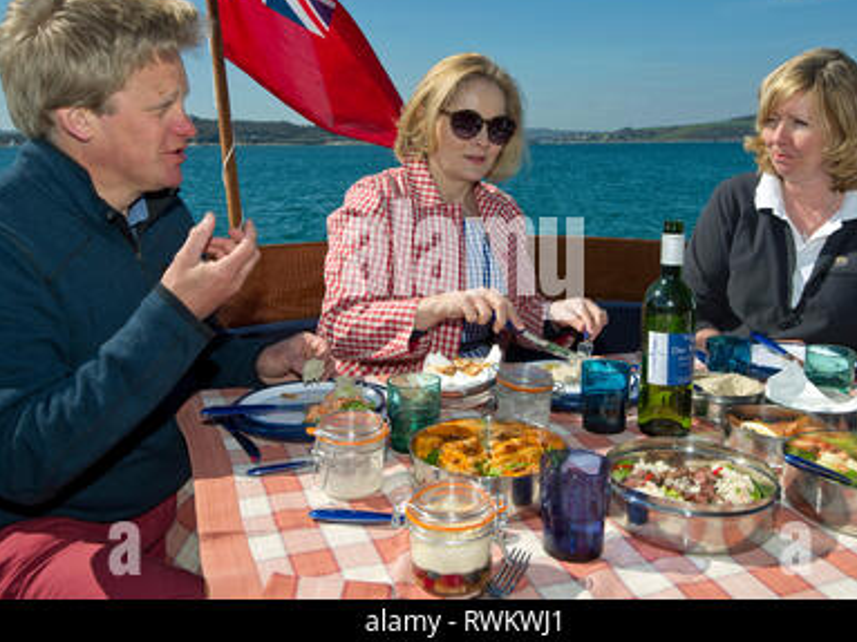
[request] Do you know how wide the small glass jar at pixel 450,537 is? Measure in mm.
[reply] 82
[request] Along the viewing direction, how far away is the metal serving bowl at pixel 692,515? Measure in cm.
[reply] 97.4
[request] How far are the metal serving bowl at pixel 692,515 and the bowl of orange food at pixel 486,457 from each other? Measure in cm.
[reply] 25.9
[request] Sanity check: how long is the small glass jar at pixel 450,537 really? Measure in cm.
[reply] 11.5
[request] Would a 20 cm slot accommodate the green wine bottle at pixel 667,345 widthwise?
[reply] Yes.
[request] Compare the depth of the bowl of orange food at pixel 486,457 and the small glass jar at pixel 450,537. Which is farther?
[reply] bowl of orange food
